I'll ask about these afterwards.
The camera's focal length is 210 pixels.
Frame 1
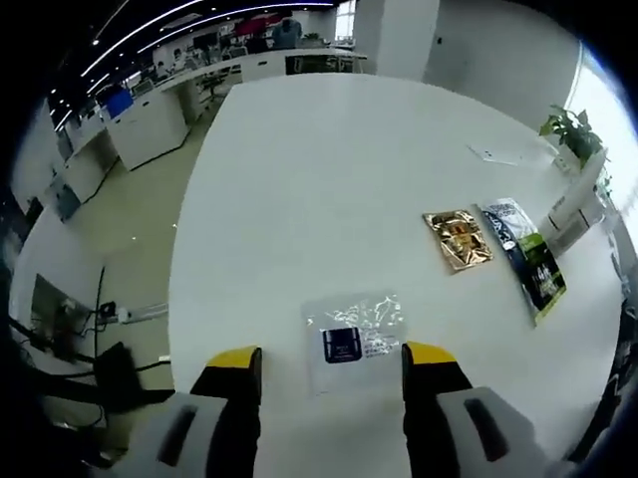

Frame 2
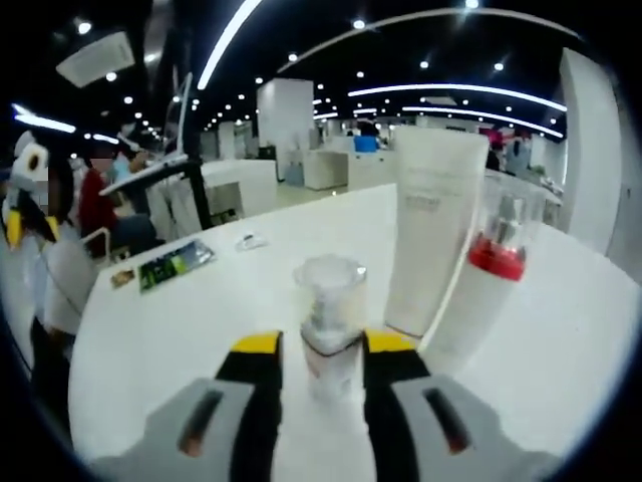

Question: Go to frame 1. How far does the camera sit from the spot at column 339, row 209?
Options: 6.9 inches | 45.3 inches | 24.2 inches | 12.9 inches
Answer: 6.9 inches

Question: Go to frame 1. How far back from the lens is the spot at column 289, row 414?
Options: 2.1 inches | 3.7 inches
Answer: 3.7 inches

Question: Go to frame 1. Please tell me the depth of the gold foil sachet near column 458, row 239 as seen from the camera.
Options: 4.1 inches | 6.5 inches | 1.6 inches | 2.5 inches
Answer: 6.5 inches

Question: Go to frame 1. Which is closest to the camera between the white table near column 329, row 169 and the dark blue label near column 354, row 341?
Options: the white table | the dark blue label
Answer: the dark blue label

